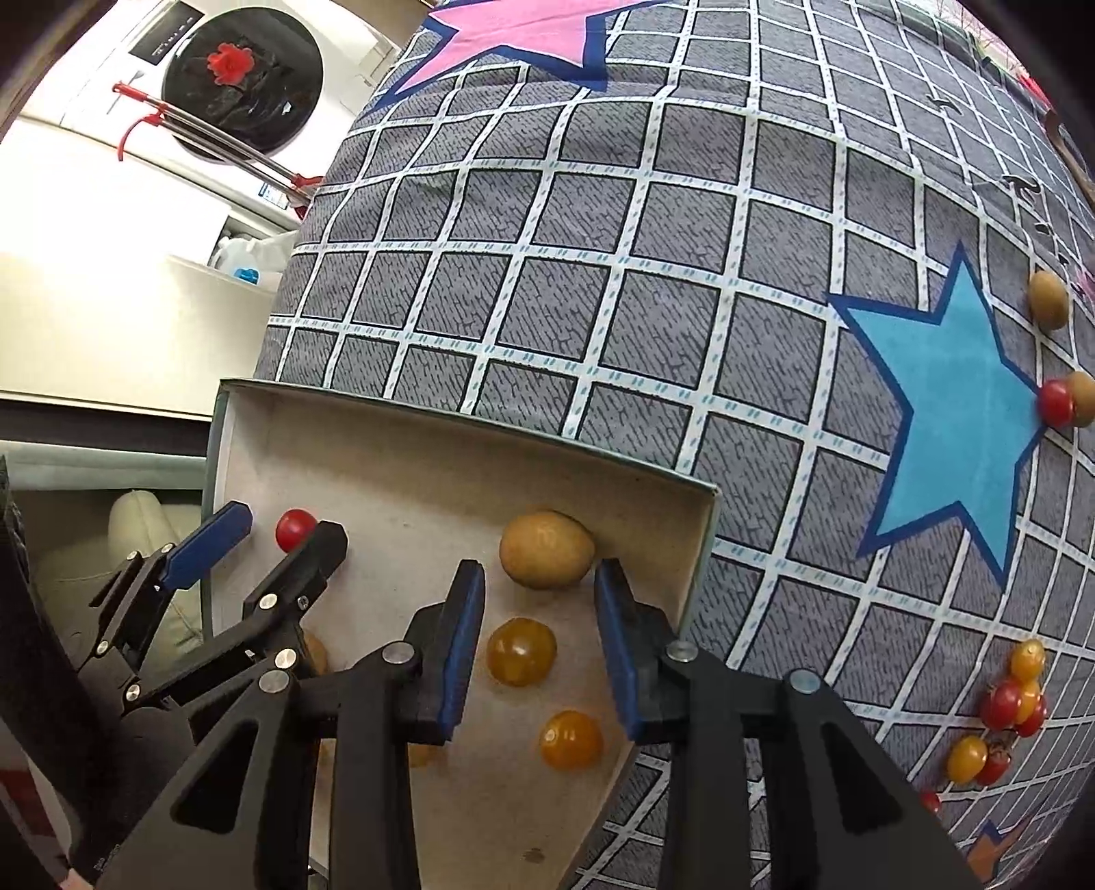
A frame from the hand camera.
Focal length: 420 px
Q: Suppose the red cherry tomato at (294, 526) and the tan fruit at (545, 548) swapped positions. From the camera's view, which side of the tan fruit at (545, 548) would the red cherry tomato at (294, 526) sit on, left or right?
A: right
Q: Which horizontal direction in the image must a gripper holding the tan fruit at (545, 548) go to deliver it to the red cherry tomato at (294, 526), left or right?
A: left
